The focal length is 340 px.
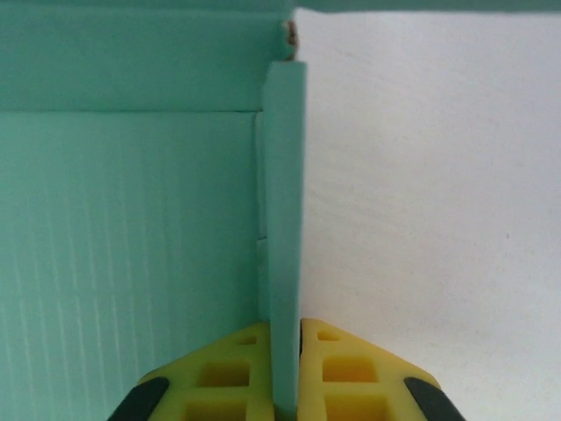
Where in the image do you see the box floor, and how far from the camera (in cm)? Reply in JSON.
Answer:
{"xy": [132, 245], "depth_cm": 9.0}

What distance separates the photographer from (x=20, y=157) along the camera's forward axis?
3.34 inches

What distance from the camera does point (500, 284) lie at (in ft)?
0.33

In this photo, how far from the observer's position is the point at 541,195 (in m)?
0.10

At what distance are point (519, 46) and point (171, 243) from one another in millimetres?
108

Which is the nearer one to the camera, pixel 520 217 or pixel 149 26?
pixel 149 26

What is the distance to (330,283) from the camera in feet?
0.31

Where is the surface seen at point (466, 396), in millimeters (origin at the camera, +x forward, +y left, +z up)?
(106, -58, -58)

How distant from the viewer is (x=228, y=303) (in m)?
0.09

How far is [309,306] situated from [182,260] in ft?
0.12

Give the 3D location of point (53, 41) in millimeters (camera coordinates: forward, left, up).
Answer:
(77, 52, 39)

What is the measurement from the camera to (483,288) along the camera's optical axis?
10.1 cm

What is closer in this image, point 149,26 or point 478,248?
point 149,26

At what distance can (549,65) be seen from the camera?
94 mm

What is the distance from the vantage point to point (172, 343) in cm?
9.4

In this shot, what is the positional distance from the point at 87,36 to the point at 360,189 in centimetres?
7.6
